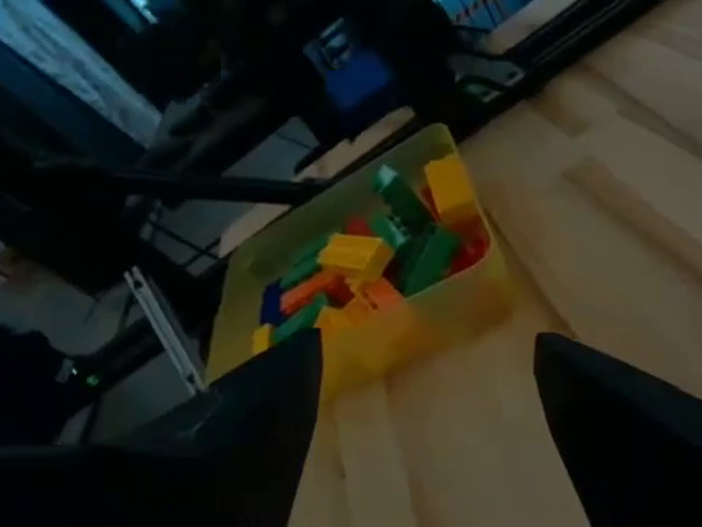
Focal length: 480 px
Q1. Distance of the spot at pixel (524, 296) from the lens? [cm] Tell me briefly.
A1. About 33.0 cm from the camera.

Q2. Give me the range from the camera to the spot at pixel (261, 428). [cm] Tell me briefly.
A2. Maybe 7.1 cm.

Q3. Which is further into the scene, the spot at pixel (177, 435) or the spot at pixel (661, 369)? Tell me briefly.
A3. The spot at pixel (661, 369).

Q4. How far would I have to move to get from the spot at pixel (261, 428) to the spot at pixel (481, 160) in a straight line? [cm] Tell me briefly.
A4. Roughly 43.1 cm in a straight line.

Q5. Determine the distance from the spot at pixel (524, 296) to the spot at pixel (177, 435). [cm] Tell me briefly.
A5. Estimated: 30.5 cm.

Q6. camera to the spot at pixel (481, 160) distance pls
[cm] Tell me briefly.
A6. Close to 45.8 cm.

